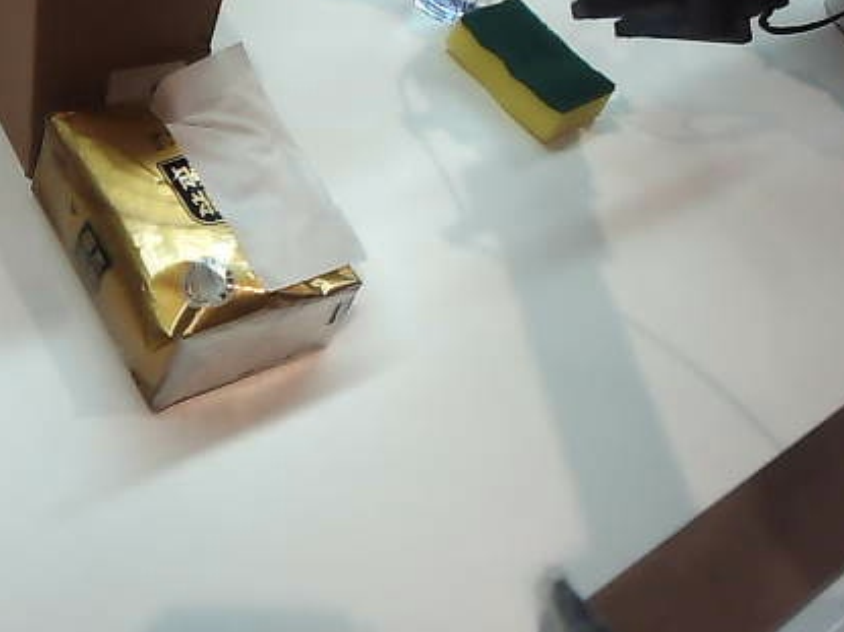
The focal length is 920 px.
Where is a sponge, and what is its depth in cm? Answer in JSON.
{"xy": [544, 84], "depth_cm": 62.0}
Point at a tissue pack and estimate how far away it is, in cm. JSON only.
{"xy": [190, 313], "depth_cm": 38.2}
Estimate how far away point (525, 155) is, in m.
0.611
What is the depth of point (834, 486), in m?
0.522
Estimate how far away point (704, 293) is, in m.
0.584
